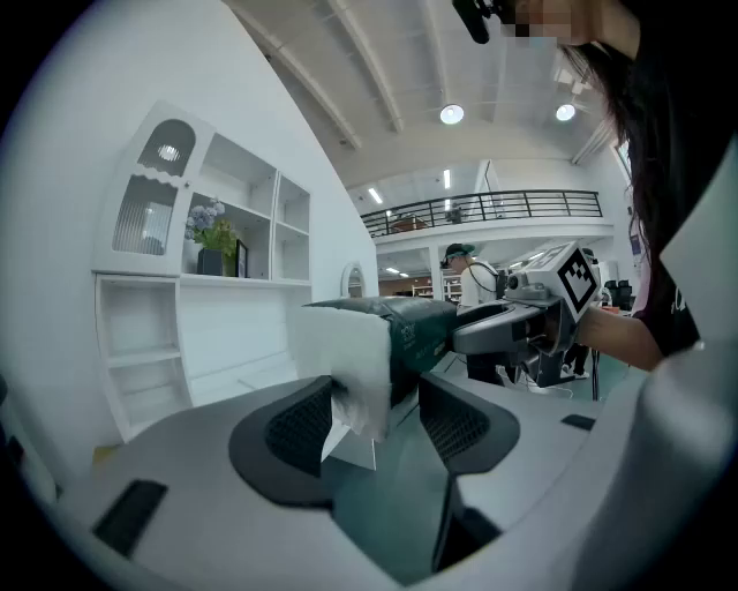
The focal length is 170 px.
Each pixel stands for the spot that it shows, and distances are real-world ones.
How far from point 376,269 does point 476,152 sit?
511.7 cm

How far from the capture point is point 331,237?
1.747 m

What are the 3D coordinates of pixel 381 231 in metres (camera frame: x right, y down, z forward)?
(0.304, -1.855, 5.149)

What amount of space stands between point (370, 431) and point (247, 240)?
3.618 ft

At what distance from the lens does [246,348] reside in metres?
0.822

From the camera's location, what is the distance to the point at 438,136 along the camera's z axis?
4103 millimetres

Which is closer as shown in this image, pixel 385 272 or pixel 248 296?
pixel 248 296

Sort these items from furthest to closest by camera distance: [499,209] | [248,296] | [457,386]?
1. [499,209]
2. [248,296]
3. [457,386]

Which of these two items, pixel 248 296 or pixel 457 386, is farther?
pixel 248 296

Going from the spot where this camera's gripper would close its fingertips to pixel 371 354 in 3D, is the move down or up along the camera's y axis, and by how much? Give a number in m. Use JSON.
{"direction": "up", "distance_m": 0.023}

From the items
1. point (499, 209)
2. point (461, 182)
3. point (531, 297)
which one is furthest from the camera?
point (461, 182)

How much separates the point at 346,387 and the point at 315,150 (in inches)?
86.51

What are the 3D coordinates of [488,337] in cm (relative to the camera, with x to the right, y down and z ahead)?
(11.0, 4.3, 14.3)

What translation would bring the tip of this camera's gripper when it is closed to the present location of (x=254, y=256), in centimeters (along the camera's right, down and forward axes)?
(-63.3, -24.2, 71.1)

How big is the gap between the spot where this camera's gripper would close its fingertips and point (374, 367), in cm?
3.3

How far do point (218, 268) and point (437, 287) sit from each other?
4228 mm

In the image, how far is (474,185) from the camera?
5.141m

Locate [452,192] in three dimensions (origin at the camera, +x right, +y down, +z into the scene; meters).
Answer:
(2.904, -3.567, 5.389)

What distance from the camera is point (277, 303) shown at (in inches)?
41.69

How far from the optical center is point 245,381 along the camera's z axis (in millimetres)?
718

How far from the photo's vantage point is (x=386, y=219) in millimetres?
4967

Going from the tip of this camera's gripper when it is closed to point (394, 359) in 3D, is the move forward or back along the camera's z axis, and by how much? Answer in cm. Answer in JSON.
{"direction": "back", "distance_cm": 2.9}

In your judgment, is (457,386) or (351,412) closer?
(457,386)

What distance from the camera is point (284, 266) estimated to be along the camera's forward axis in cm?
111.5

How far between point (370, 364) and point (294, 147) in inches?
74.21

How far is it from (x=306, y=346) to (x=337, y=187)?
227.3 cm

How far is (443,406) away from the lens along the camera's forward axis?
68 millimetres
